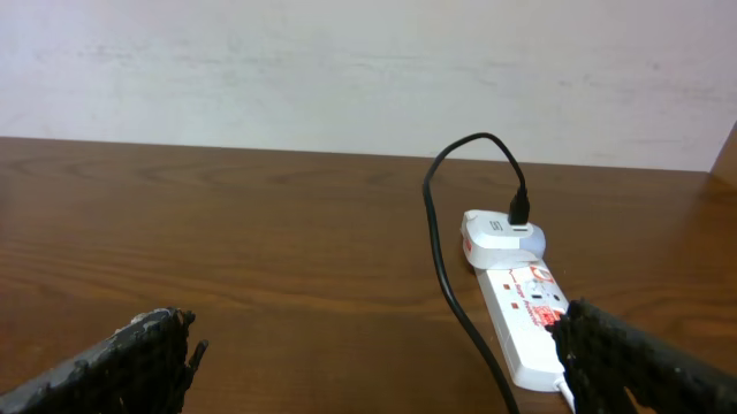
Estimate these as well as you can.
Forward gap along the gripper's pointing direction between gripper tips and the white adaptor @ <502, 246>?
Something like 21.5 centimeters.
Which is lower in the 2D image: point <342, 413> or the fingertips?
In the 2D image, point <342, 413> appears lower than the fingertips.
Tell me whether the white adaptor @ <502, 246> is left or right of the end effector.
My answer: right.
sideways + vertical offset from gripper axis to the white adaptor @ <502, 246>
Move the gripper 12.1 centimeters right and 10.0 centimeters down.
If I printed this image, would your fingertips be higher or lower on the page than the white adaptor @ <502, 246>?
In the image, the fingertips appear lower than the white adaptor @ <502, 246>.
